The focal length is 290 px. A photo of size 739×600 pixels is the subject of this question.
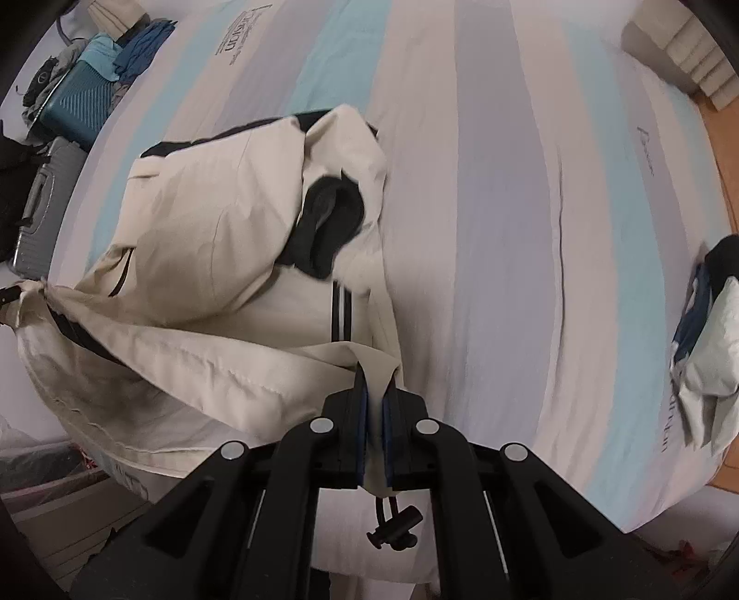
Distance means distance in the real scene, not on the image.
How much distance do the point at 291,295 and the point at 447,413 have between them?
226mm

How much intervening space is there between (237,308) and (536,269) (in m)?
0.373

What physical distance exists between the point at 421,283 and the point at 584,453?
353mm

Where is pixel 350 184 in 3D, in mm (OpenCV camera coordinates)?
(-30, -113, 260)

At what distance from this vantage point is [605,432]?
0.985 feet

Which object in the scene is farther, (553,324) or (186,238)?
(553,324)

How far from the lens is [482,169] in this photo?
353 mm

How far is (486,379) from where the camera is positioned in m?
0.315

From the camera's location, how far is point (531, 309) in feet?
1.066

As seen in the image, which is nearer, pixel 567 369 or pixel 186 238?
pixel 186 238

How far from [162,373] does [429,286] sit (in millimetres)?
280

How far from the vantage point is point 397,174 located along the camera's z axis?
1.155 feet

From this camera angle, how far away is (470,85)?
37.2 centimetres

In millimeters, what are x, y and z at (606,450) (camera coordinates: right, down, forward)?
(351, 231, 296)

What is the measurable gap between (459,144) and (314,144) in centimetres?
20.8

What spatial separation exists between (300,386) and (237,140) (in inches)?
12.44

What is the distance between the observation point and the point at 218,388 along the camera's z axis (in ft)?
0.401

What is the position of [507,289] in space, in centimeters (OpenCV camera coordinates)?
(15.5, -1.6, 32.9)

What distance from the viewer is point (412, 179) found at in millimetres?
351

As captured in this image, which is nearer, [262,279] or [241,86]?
[262,279]

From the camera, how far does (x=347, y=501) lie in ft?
0.963
